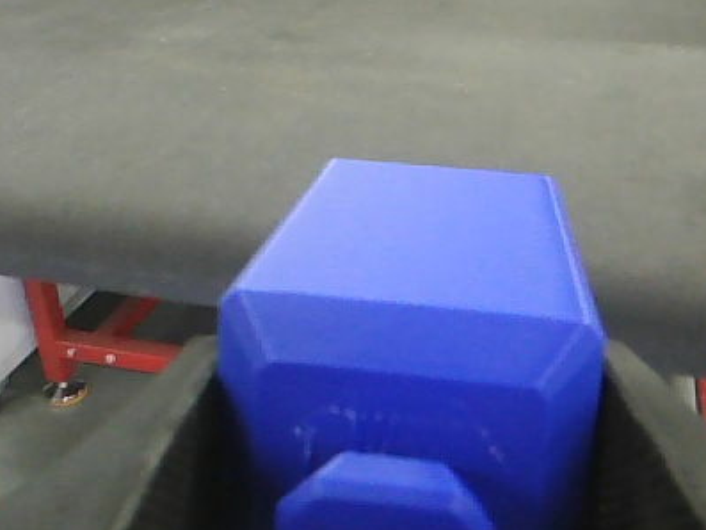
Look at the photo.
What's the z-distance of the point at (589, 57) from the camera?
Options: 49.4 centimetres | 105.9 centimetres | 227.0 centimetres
105.9 centimetres
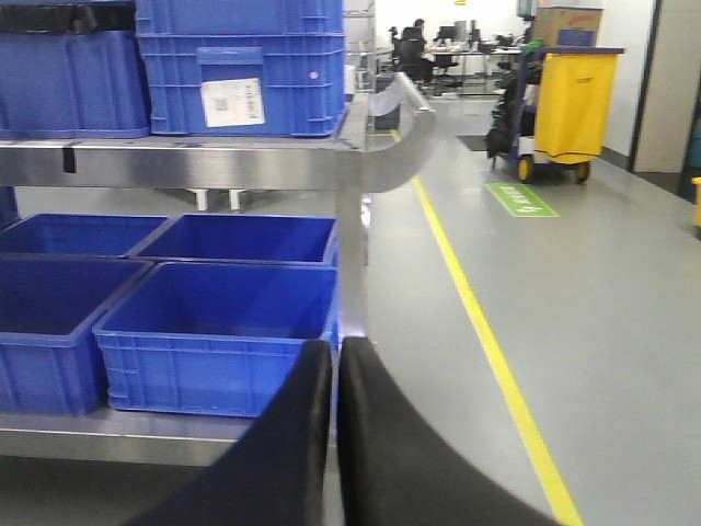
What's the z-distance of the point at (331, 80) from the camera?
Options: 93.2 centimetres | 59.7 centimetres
93.2 centimetres
